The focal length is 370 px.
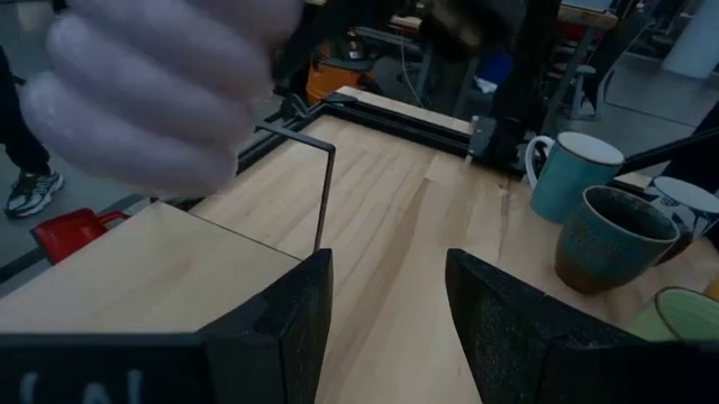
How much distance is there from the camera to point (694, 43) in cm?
361.8

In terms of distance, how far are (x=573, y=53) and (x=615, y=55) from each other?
1.414ft

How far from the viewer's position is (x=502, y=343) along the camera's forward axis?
0.241 feet

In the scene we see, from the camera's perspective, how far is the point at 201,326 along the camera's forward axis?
0.959 ft

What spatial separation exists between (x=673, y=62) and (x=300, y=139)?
16.467 ft

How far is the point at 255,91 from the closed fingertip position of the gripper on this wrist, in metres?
0.092

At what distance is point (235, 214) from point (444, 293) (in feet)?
0.915

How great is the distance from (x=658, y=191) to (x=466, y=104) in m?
2.281

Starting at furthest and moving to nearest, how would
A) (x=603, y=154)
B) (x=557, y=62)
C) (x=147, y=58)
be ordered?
(x=557, y=62) → (x=603, y=154) → (x=147, y=58)

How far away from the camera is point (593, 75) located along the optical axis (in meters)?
2.367

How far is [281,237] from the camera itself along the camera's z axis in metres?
0.451

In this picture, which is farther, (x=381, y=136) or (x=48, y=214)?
(x=48, y=214)

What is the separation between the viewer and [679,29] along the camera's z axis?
145.23 inches

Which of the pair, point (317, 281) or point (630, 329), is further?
point (630, 329)

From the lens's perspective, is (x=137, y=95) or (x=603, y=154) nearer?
(x=137, y=95)

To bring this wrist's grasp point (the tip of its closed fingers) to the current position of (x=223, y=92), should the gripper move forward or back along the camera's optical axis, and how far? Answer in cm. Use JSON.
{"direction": "forward", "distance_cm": 2.9}

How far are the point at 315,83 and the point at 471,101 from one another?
1126 millimetres

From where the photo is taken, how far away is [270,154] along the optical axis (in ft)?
1.975

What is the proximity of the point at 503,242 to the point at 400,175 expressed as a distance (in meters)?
0.199

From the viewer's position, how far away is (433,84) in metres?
2.999

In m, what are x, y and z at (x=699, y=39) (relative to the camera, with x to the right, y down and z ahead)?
(3.350, -1.650, 3.587)

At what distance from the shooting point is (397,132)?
729mm

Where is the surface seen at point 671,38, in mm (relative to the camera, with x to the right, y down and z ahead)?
(3221, -1742, 3752)

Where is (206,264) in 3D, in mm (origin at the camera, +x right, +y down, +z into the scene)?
(-148, 55, 344)

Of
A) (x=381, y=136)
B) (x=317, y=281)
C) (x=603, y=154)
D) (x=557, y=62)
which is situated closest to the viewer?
(x=317, y=281)

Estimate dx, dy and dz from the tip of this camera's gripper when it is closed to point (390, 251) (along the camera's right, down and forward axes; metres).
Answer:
(0.026, 0.039, 0.353)

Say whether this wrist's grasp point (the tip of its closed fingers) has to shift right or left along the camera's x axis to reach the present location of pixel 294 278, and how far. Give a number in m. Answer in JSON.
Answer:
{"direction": "left", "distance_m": 0.025}
